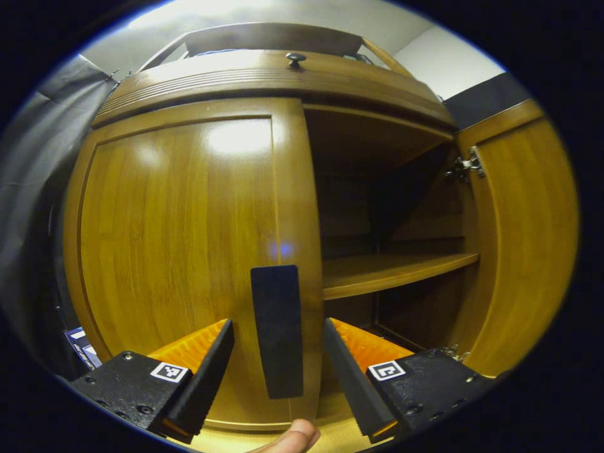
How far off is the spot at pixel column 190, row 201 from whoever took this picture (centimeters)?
Close to 13.6 centimeters.
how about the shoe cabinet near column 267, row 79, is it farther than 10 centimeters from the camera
yes
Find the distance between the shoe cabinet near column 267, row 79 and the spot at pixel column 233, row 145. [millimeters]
About 101 millimeters.
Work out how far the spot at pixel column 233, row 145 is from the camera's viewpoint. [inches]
5.9 inches from the camera.
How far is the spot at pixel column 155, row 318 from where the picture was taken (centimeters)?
Roughly 11.8 centimeters from the viewpoint.
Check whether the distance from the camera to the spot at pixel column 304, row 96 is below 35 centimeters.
yes
